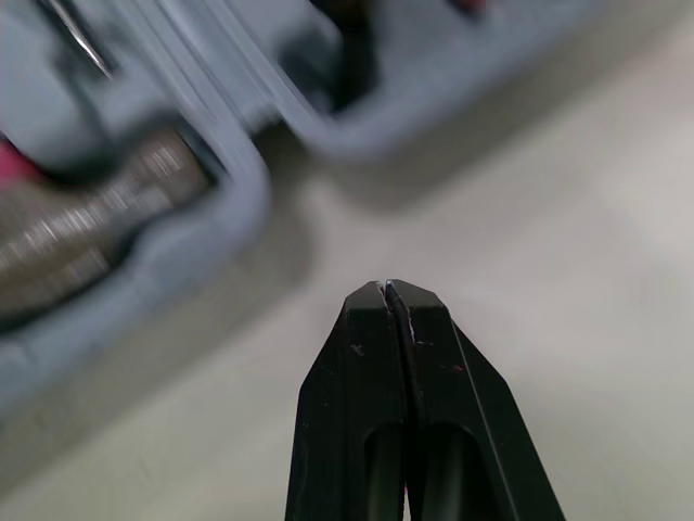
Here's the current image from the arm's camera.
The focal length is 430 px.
- From where this photo was taken, how far away is the spot at pixel (424, 449)?
- about 5.9 cm
- Which sits further from the lens, the spot at pixel (249, 173) or the spot at pixel (414, 345)?
- the spot at pixel (249, 173)
- I'd like to know the distance between the spot at pixel (249, 173) and the spot at pixel (424, 449).
- about 6.5 cm
